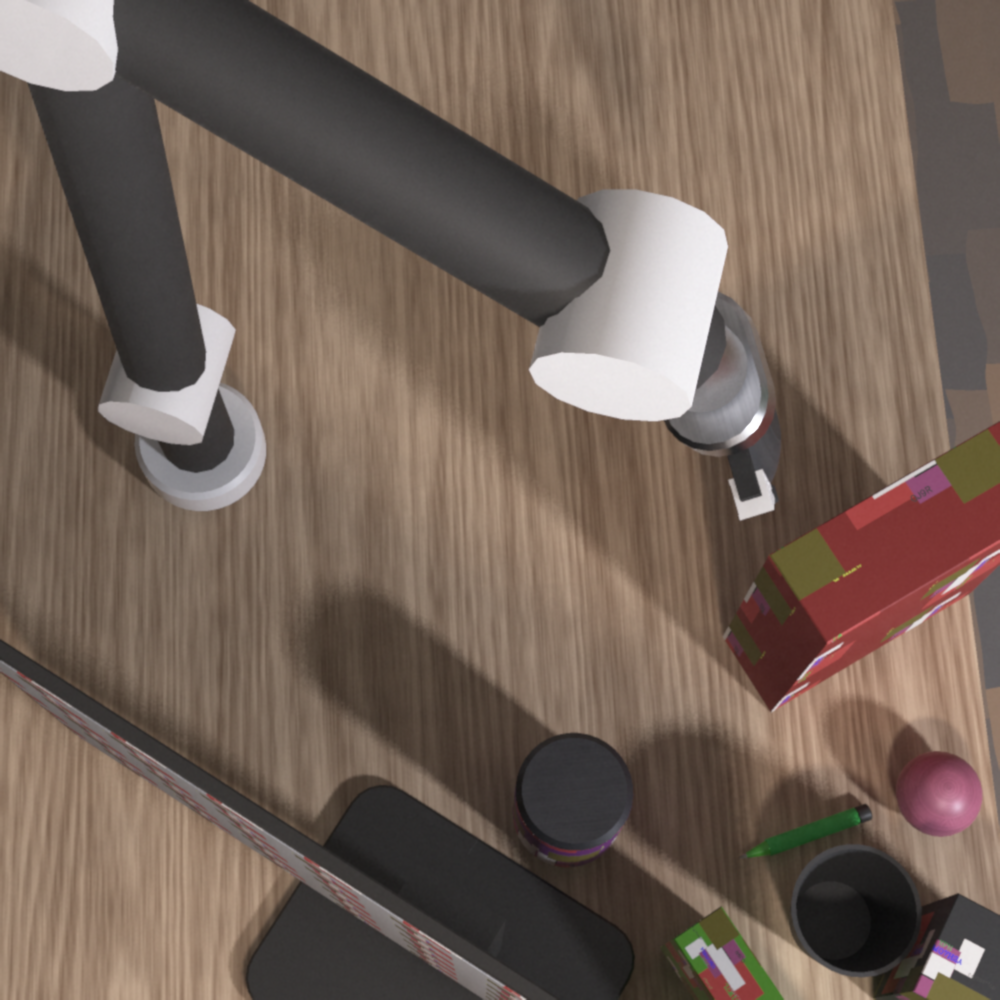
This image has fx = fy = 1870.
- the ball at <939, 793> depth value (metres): 1.23
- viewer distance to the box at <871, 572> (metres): 1.10
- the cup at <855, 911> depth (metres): 1.26
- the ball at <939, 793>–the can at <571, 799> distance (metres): 0.25
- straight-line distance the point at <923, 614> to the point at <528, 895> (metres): 0.33
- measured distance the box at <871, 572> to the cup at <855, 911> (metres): 0.28
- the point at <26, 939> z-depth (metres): 1.25
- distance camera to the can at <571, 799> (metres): 1.17
